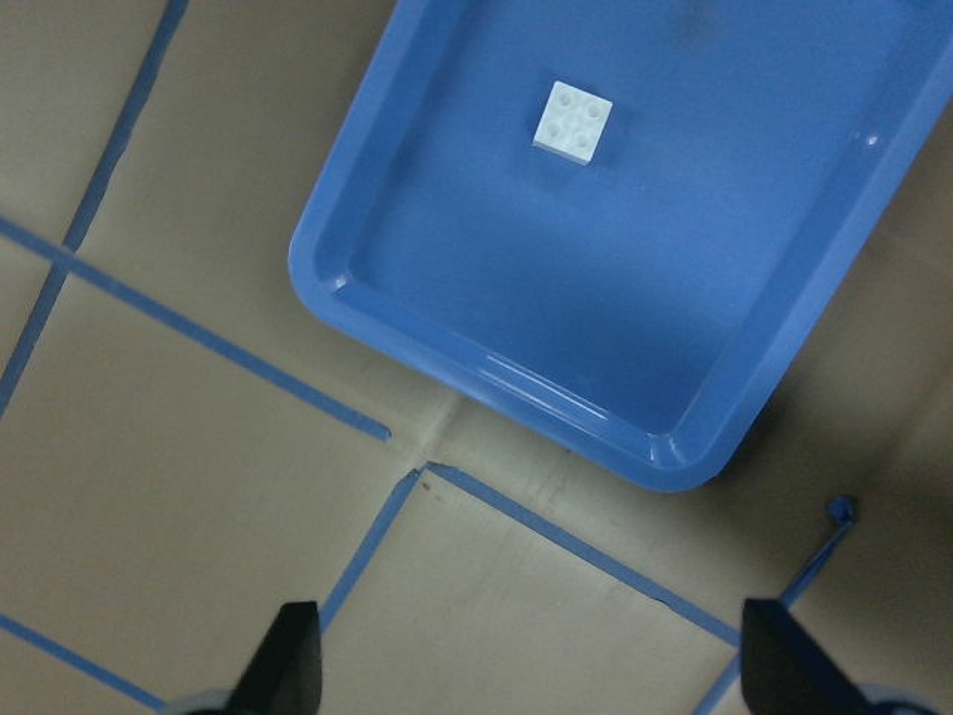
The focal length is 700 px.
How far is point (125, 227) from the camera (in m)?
0.38
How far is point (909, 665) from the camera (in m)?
0.40
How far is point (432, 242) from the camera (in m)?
0.37
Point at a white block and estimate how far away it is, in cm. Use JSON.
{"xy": [571, 127], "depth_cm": 33.8}
